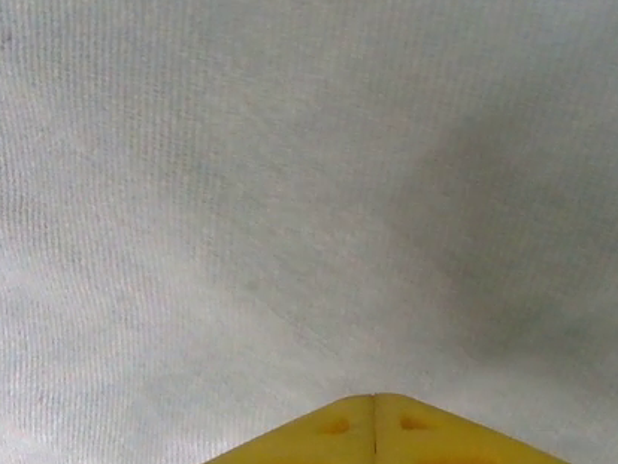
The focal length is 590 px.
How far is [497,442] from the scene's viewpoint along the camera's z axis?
2.85 inches

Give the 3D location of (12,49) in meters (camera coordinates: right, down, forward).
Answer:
(-0.051, -0.032, 0.104)

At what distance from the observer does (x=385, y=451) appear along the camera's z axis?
0.072 meters

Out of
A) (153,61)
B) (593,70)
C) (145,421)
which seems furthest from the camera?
(145,421)

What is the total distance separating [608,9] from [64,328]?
125mm

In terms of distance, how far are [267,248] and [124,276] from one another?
0.111ft

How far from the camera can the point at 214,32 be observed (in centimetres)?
9.1

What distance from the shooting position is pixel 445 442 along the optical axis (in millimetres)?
73

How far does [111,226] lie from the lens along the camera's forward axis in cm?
11.7

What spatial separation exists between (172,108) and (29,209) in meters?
0.043

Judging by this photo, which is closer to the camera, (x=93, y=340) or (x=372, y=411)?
(x=372, y=411)

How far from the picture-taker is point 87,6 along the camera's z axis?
0.096m

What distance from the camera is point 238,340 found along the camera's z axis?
12.2 centimetres

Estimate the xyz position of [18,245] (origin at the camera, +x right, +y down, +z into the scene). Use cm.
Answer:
(-6.0, 0.3, 12.8)

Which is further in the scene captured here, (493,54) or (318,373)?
(318,373)

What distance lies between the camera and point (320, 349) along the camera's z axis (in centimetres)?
11.6

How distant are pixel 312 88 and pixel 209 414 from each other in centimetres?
8.1

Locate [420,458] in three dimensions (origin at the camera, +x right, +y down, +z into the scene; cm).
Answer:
(1.4, 2.8, 7.1)

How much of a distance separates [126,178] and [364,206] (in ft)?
0.148

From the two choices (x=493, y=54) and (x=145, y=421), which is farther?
(x=145, y=421)

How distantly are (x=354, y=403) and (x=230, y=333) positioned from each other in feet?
0.136

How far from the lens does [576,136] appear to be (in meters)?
0.081

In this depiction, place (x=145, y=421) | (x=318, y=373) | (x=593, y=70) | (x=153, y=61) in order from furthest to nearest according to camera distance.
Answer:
(x=145, y=421)
(x=318, y=373)
(x=153, y=61)
(x=593, y=70)
